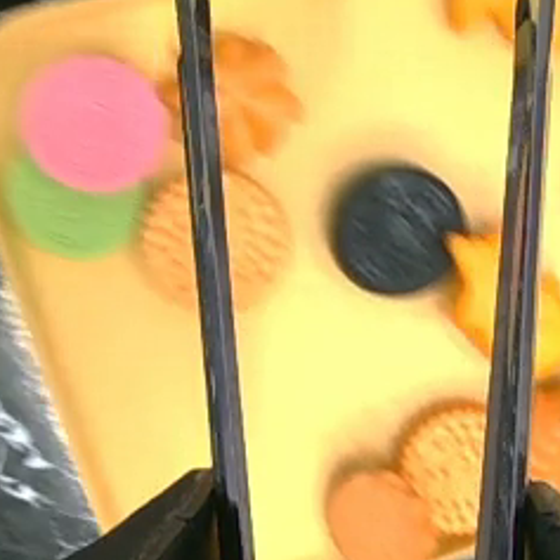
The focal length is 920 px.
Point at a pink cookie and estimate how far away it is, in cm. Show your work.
Pixel: (93, 124)
Endpoints: (22, 124), (166, 124)
Size in pixels = 166 − 22 = 144 px
Physical size ≈ 4.4 cm
Distance = focal length × physical size / size in pixels = 920 × 4.4 / 144 = 28.1 cm
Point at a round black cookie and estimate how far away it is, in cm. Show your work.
Pixel: (393, 218)
Endpoints: (375, 292), (416, 169)
Size in pixels = √((416 − 375)² + (292 − 169)²) = 130 px
Physical size ≈ 4.4 cm
Distance = focal length × physical size / size in pixels = 920 × 4.4 / 130 = 31.1 cm
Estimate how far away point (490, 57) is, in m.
0.319
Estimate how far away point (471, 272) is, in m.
0.314
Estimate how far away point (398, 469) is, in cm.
34.5
